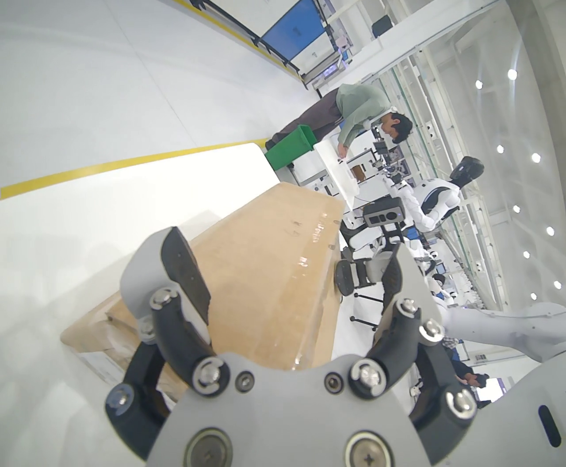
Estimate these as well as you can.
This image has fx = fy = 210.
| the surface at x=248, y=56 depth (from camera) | 2.76 metres |
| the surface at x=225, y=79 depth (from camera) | 2.07 metres |
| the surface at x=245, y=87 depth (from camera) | 2.38 metres |
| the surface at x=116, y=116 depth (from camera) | 1.01 metres |
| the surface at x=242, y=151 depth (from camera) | 0.60 metres |
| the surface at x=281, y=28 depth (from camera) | 3.11 metres |
